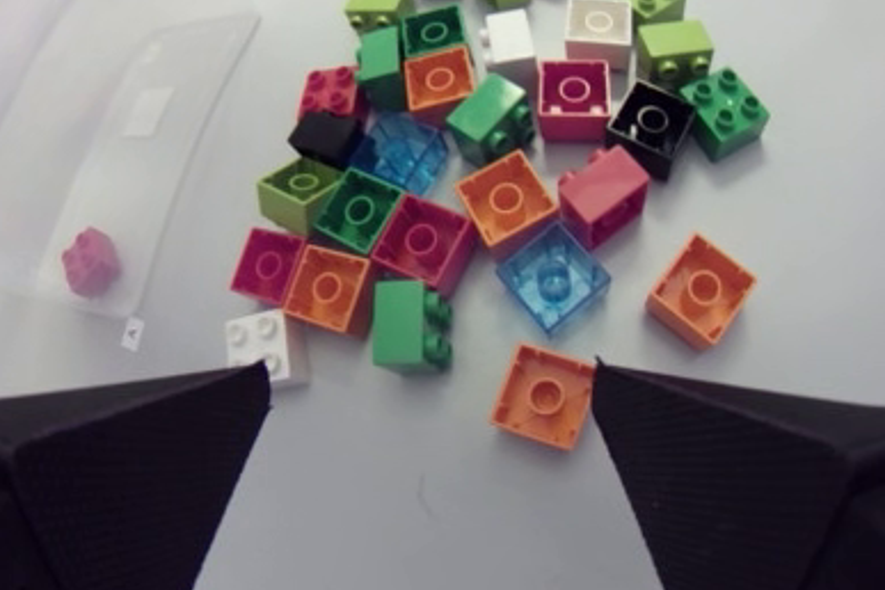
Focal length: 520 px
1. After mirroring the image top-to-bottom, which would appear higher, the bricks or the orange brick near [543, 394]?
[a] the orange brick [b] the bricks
a
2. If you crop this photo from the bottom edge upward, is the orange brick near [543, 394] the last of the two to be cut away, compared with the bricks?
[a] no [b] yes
a
